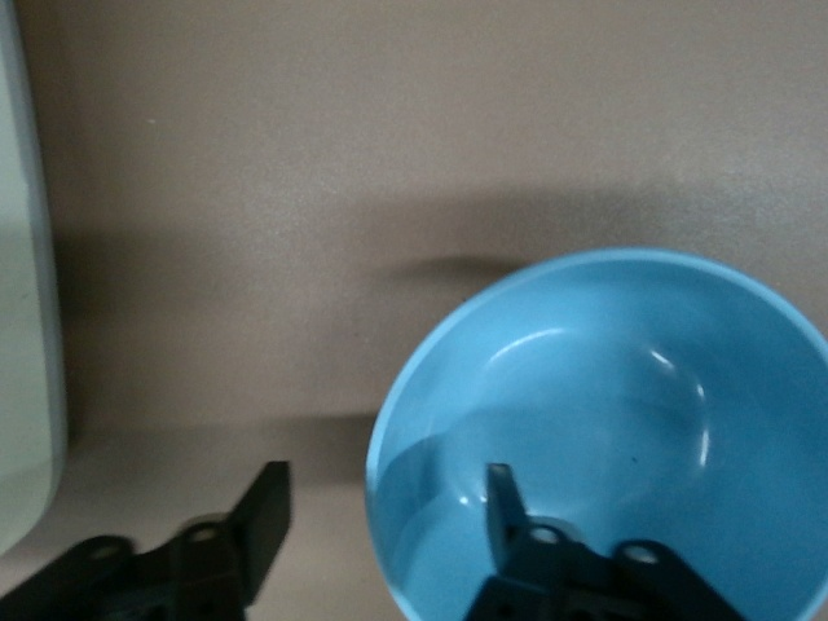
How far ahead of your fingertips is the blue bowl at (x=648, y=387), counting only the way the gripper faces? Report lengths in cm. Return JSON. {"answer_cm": 1.2}
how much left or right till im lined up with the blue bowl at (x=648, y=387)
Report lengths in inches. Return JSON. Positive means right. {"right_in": 3.6}
